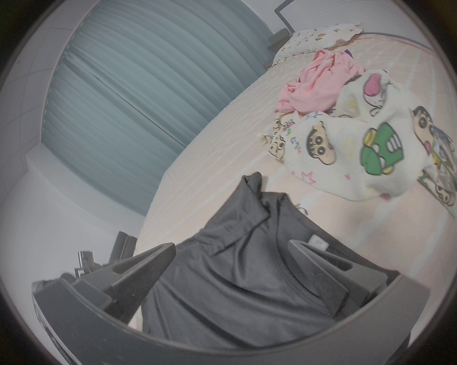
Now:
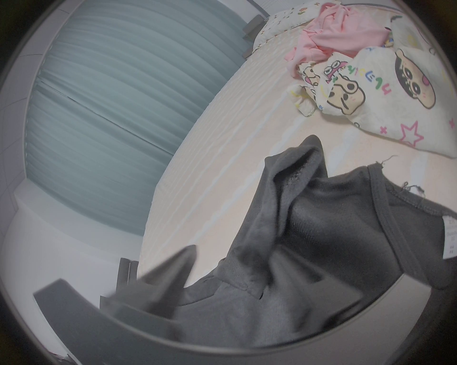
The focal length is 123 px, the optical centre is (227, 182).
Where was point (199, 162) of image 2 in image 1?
[204, 163]
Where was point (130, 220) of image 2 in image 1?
[135, 199]
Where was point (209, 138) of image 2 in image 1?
[215, 146]
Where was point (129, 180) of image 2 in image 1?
[142, 163]
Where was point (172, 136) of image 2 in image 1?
[187, 130]
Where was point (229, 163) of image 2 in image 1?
[221, 170]
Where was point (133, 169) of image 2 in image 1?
[146, 153]
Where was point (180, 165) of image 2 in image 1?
[190, 160]
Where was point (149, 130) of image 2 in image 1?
[167, 121]
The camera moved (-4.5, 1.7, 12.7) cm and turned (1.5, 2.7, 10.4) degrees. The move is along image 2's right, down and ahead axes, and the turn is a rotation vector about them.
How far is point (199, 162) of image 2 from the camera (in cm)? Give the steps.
Match in image 1: (204, 163)
Lens distortion: small
With the camera's turn undone = (204, 163) rotated by (-1.5, -2.7, -10.4) degrees = (195, 171)
Parallax in y = 171 - 162 = 9 px, too small to triangulate
Estimated depth ≈ 37.6 cm
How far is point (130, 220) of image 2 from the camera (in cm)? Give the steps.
Match in image 1: (135, 199)
Lens distortion: too large to triangulate
Estimated depth ≈ 164.3 cm
